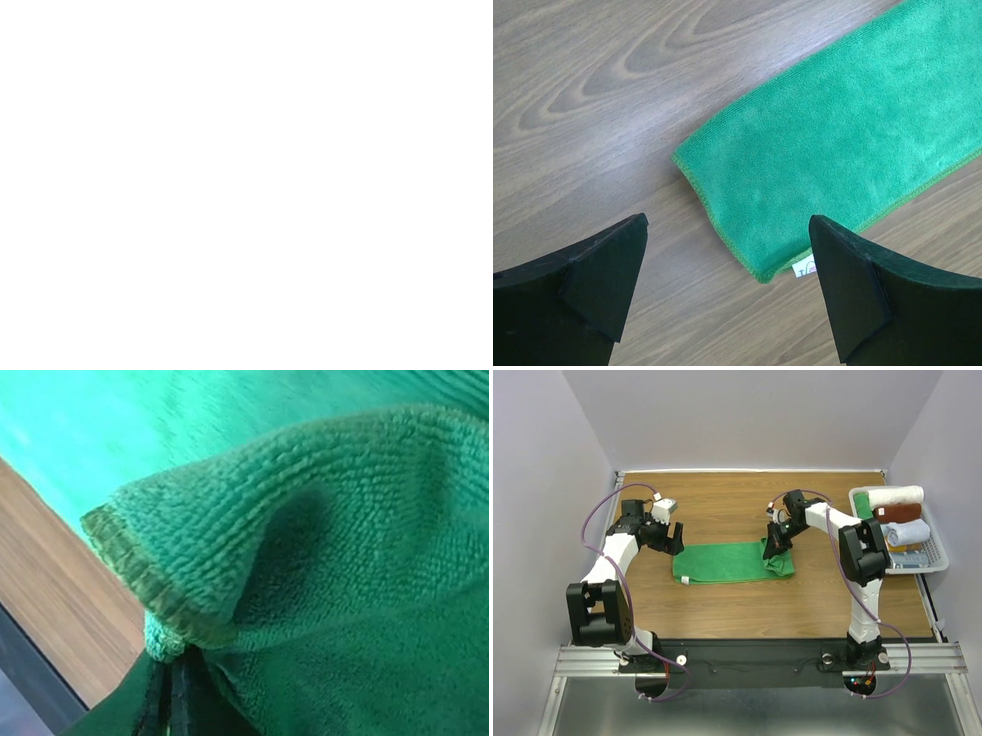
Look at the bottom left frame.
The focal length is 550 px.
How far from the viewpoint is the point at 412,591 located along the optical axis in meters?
0.110

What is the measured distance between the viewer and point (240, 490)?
0.323ft

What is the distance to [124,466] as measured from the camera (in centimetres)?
18.4

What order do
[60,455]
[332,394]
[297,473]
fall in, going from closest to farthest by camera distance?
[297,473] → [332,394] → [60,455]

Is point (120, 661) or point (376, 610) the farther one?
point (120, 661)

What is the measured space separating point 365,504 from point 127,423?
0.096 metres

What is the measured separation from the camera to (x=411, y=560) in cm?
10.7

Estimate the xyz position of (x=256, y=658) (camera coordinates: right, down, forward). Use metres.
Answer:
(0.003, 0.025, 0.127)

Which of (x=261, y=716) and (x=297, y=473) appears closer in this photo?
(x=297, y=473)

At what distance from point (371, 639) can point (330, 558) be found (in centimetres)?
2.3

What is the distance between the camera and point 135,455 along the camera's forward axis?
0.578 ft

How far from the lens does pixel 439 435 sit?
0.321 feet

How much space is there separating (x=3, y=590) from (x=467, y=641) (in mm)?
353

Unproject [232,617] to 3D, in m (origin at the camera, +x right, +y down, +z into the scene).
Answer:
(-0.003, 0.013, 0.112)

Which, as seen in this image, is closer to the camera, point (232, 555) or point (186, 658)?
point (232, 555)

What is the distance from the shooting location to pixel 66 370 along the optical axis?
180 mm

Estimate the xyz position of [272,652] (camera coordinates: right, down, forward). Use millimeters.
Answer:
(6, 23, 127)

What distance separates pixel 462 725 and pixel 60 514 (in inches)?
7.24

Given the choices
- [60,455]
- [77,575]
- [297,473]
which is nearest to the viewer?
[297,473]

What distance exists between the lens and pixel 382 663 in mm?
121

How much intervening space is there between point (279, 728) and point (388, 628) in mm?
38

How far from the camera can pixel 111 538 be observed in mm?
103

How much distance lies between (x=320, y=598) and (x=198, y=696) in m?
0.032
